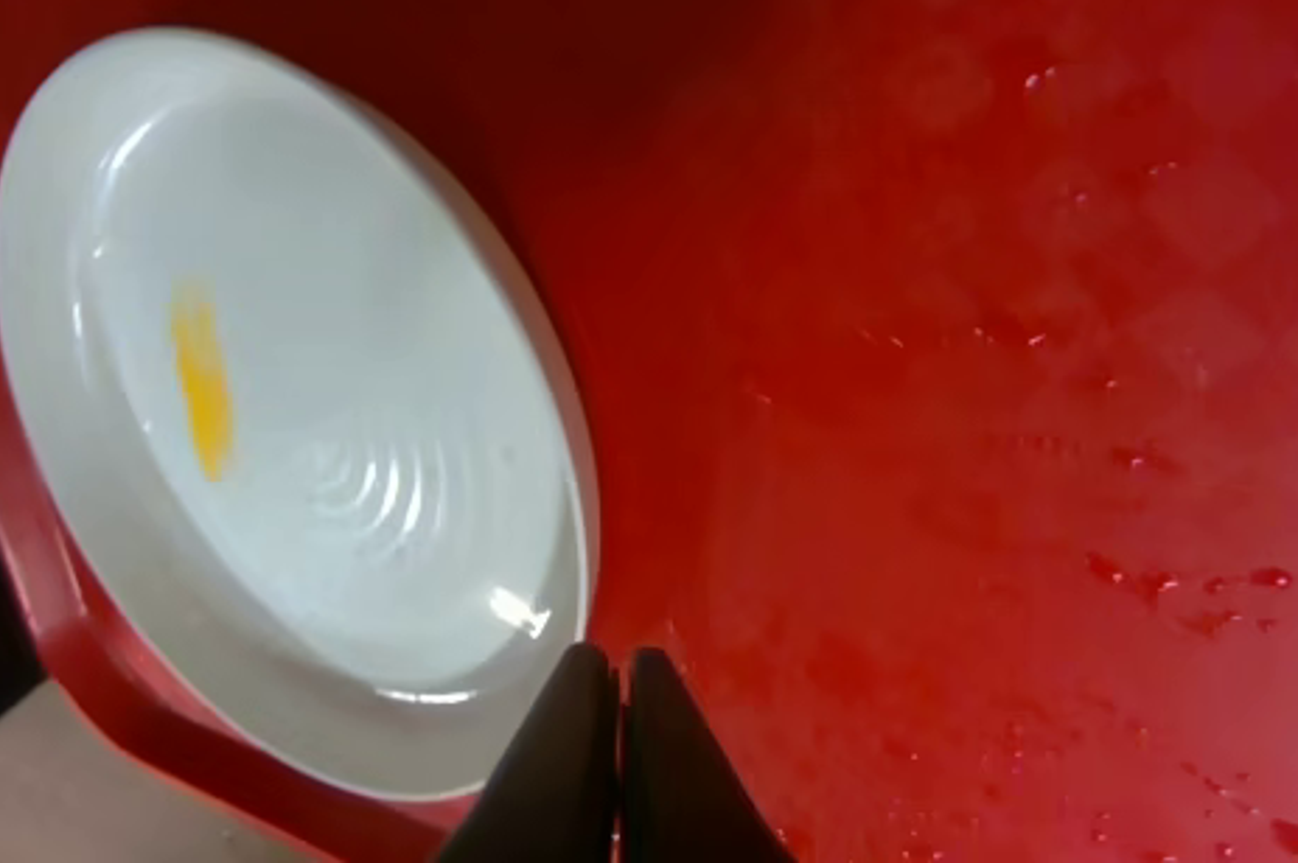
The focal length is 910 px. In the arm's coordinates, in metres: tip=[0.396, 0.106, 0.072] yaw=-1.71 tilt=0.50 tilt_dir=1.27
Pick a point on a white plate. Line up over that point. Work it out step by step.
White plate: pixel (292, 385)
Spot straight below the gripper: (827, 421)
Gap right in the picture: about -0.134 m
Gap up in the picture: about -0.020 m (measured in the arm's xy plane; from this camera angle, the point appears above the landing spot)
Picture right, in the arm's axes = (cos(yaw), sin(yaw)) = (cos(-1.71), sin(-1.71)) = (-0.139, -0.990)
Picture up, in the arm's axes = (-sin(yaw), cos(yaw)) = (0.990, -0.139)
Move = gap right * picture right + gap up * picture up = -0.134 * (-0.139, -0.990) + (-0.020) * (0.990, -0.139) = (-0.001, 0.135) m
Target = tip + move = (0.396, 0.106) + (-0.001, 0.135) = (0.395, 0.241) m
Length of the move = sqrt((-0.001)^2 + 0.135^2) = 0.135 m
Lined up before the move (within 0.02 m)? 0.135 >= 0.02, so no
